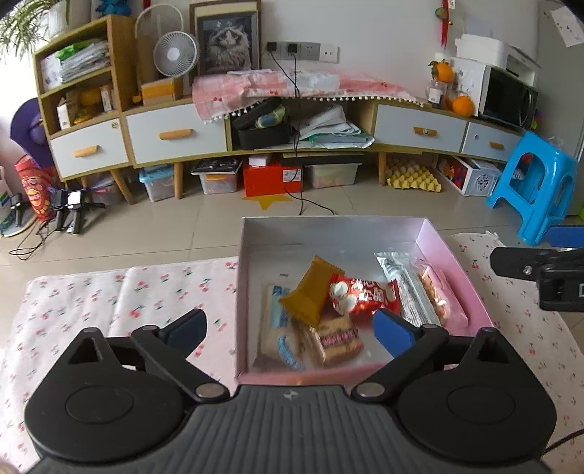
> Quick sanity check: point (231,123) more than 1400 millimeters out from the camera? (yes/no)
No
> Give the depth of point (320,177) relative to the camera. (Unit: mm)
1069 millimeters
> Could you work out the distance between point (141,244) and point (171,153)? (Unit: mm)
345 millimeters
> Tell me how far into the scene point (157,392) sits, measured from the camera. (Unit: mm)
54 millimeters
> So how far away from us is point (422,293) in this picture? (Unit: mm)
259 millimeters
